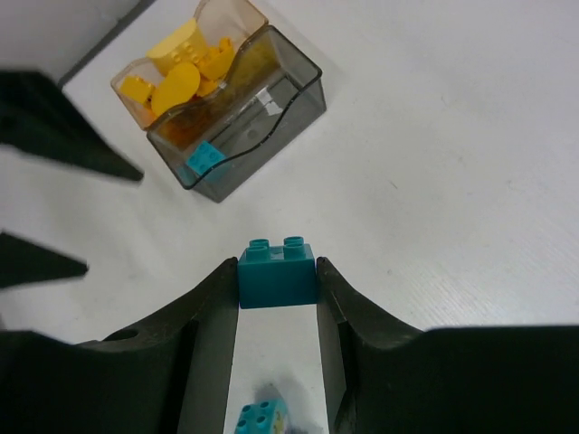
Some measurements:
From where the picture was taken, the spot at column 336, row 382 is about 8.3 cm away.
The spot at column 365, row 127 and the spot at column 336, row 382 are 30.9 cm apart.
The distance of the spot at column 303, row 115 from the spot at column 277, row 262 is about 23.6 cm.
Looking through the camera, the spot at column 152, row 107 is about 36.0 cm away.
Comparing how far the spot at column 277, row 262 and the spot at column 365, row 127 are from the camera, the farther is the spot at column 365, row 127.
The photo places the spot at column 7, row 108 at a depth of 15.0 cm.
The depth of the spot at column 303, row 115 is 34.5 cm.
